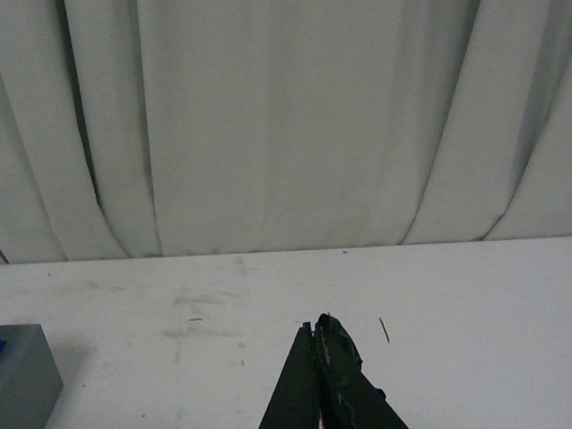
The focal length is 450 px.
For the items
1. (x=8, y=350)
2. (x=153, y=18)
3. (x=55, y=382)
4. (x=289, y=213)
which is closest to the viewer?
(x=8, y=350)

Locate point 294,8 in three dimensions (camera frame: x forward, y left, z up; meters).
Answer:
(0.450, -0.008, 0.202)

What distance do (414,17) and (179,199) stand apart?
0.330 m

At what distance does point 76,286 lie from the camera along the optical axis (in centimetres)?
55.5

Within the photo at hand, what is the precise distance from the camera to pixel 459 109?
518 millimetres

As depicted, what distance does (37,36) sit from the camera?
16.55 inches

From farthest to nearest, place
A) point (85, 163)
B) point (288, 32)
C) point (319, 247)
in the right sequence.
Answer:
point (319, 247) > point (85, 163) > point (288, 32)

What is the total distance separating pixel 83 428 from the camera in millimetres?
372

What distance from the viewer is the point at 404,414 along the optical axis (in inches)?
15.64

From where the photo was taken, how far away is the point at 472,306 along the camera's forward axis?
53.3 centimetres

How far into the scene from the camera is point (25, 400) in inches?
13.54

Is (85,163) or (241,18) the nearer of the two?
(241,18)

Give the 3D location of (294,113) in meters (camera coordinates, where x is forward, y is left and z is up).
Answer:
(0.508, -0.009, 0.113)

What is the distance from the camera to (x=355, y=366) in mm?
83

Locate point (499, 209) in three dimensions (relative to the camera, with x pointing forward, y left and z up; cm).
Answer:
(61.8, -28.5, 0.5)

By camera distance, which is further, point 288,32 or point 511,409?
point 288,32

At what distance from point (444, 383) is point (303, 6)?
39.0 centimetres

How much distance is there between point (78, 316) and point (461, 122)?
495mm

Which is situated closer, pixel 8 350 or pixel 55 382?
pixel 8 350

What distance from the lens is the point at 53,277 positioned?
1.876 ft

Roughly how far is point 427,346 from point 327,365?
1.411 feet

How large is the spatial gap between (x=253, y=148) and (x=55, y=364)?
317 mm

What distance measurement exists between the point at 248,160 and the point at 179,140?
83mm
